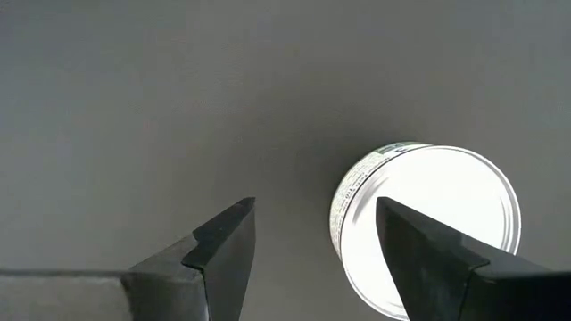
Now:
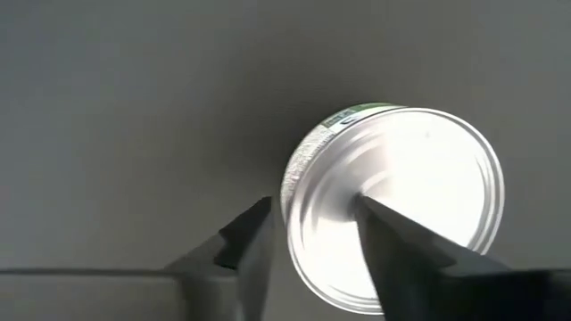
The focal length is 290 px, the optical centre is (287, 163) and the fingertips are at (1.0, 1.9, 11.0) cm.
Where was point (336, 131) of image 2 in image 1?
[391, 156]
